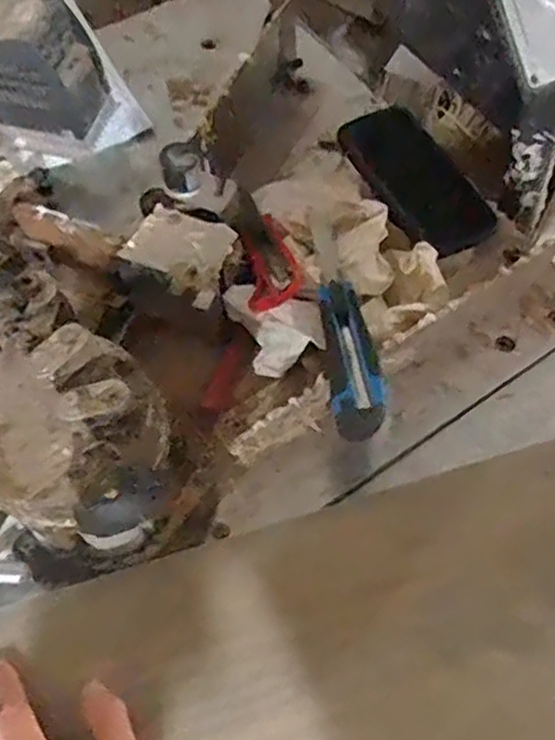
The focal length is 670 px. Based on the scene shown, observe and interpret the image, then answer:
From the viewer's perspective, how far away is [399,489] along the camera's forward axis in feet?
1.618

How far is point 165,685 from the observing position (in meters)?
0.440

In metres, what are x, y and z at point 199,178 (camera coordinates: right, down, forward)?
(-0.060, -0.150, 0.564)

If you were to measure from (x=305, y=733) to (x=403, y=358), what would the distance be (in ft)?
1.002

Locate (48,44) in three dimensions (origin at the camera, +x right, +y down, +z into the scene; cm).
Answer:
(-19.7, -28.2, 64.4)

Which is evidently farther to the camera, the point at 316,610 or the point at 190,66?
the point at 190,66

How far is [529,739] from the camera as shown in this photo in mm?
423

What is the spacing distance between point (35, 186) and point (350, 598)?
1.481 feet

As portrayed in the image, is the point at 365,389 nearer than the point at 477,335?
Yes

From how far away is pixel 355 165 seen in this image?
25.50 inches

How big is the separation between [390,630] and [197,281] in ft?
0.963

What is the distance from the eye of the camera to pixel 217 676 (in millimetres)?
441

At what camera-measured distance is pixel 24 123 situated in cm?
70.4

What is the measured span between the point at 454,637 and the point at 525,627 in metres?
0.052

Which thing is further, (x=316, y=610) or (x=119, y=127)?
(x=119, y=127)

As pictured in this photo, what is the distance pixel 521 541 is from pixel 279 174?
1.408ft

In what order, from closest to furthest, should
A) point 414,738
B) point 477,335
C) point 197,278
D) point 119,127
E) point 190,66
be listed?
point 414,738
point 197,278
point 477,335
point 119,127
point 190,66

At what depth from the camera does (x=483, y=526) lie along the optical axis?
1.585 feet

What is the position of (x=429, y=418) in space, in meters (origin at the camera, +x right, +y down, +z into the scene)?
(0.131, 0.042, 0.567)

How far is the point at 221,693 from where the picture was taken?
1.428ft

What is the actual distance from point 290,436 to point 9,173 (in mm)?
323

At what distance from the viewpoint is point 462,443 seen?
537 millimetres

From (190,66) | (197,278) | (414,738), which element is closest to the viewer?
(414,738)
